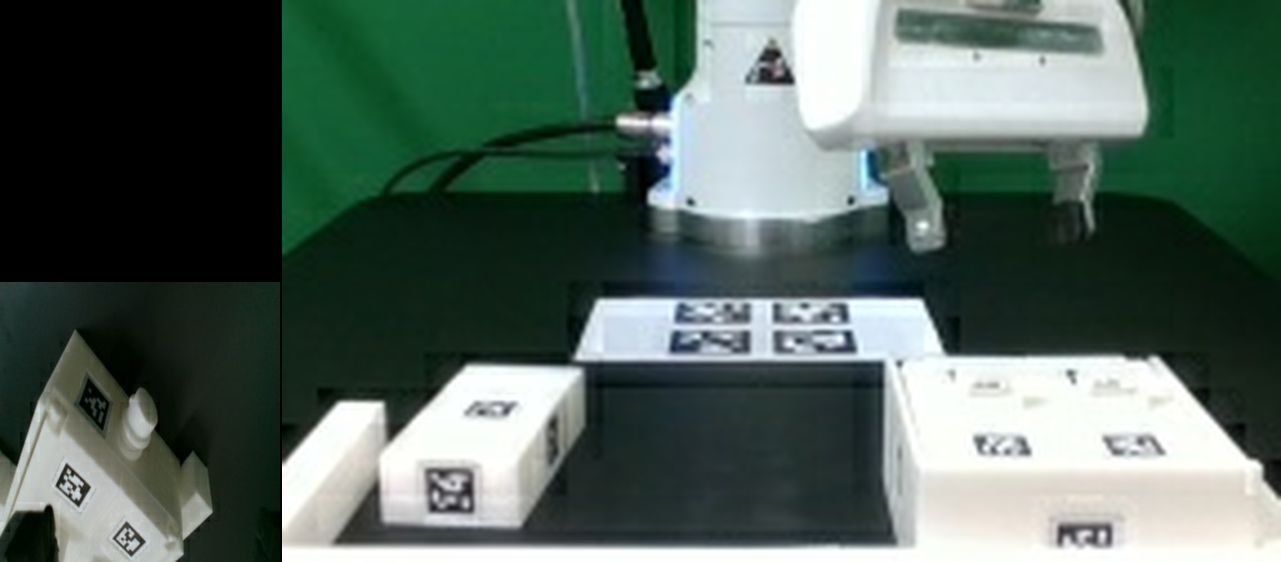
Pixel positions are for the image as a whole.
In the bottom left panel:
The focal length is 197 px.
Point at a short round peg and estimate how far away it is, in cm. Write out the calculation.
Location: (139, 417)
Endpoints: (122, 418), (153, 430)
Size in the image = √((153 − 122)² + (430 − 418)²) = 33 px
Real size ≈ 2.4 cm
Depth = focal length × real size / size in the image = 197 × 2.4 / 33 = 14.3 cm
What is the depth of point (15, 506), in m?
0.16
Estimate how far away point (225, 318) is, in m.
0.15
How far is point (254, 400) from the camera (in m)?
0.17
